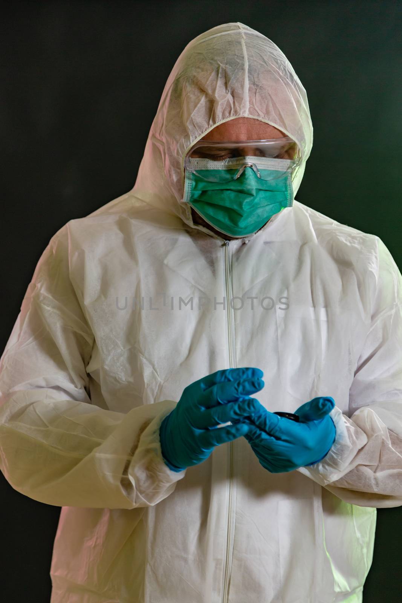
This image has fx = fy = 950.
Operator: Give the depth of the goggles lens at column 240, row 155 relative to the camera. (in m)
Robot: around 1.290 m
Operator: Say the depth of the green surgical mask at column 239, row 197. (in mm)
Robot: around 1288 mm
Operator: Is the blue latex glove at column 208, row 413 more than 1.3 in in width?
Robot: yes
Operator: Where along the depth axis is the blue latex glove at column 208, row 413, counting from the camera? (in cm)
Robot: around 113.8 cm
